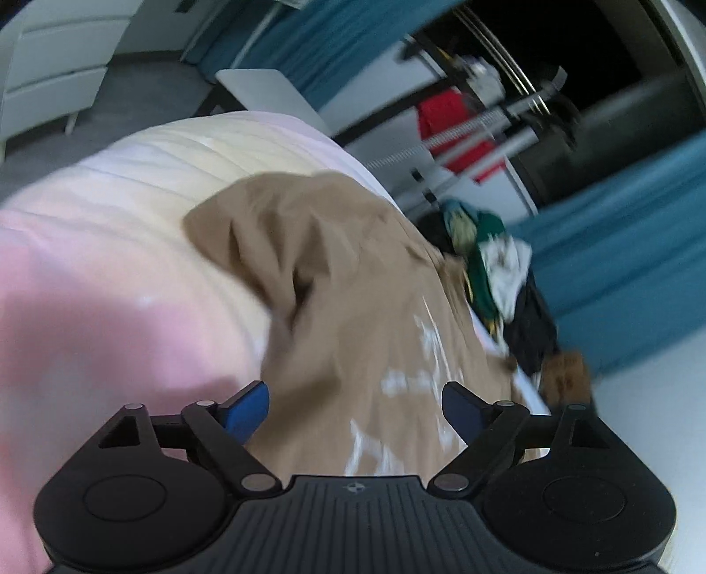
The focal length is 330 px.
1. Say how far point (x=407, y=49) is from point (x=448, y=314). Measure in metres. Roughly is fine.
1.40 metres.
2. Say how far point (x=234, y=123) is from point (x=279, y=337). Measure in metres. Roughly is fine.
0.26 metres.
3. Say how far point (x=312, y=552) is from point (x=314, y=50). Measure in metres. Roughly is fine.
1.64 metres.
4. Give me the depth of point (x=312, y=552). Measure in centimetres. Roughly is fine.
4 centimetres.
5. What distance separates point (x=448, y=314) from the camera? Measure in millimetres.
431 millimetres.
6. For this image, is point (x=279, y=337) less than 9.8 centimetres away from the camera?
No.
